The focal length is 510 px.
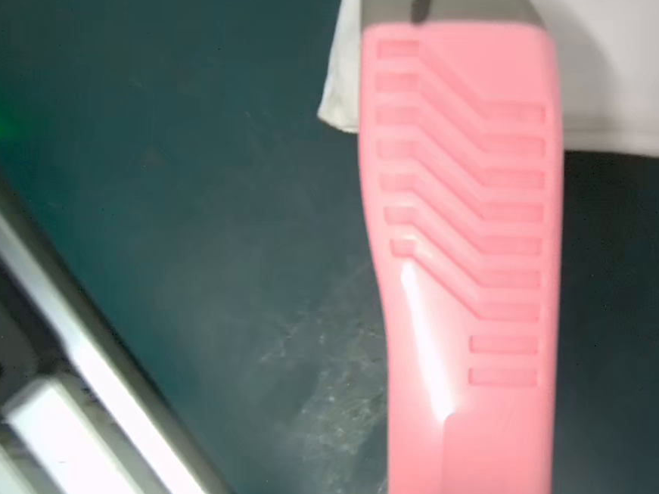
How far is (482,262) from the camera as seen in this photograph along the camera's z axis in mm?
73

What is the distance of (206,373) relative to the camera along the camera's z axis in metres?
0.191

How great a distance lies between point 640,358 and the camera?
0.511 ft

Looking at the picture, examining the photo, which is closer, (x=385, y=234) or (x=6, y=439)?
(x=385, y=234)

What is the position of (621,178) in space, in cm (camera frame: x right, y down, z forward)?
(10.1, -2.3, 16.1)

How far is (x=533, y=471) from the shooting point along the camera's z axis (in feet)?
0.232

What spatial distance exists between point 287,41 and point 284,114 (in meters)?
0.023

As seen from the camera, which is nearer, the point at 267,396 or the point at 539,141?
the point at 539,141

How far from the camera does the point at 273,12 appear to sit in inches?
7.53

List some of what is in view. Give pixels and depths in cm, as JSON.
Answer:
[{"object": "pink art knife", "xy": [464, 228], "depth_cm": 7.5}, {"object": "green desk", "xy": [188, 205], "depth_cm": 19.5}]

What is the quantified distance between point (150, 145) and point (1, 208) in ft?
0.174

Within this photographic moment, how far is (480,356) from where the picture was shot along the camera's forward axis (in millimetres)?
73

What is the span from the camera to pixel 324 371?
0.594ft

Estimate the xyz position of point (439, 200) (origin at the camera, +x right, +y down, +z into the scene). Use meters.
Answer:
(0.017, -0.007, 0.076)

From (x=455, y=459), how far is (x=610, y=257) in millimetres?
120

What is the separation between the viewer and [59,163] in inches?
8.13

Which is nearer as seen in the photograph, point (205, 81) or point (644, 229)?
point (644, 229)

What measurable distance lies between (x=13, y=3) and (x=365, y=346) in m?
0.163
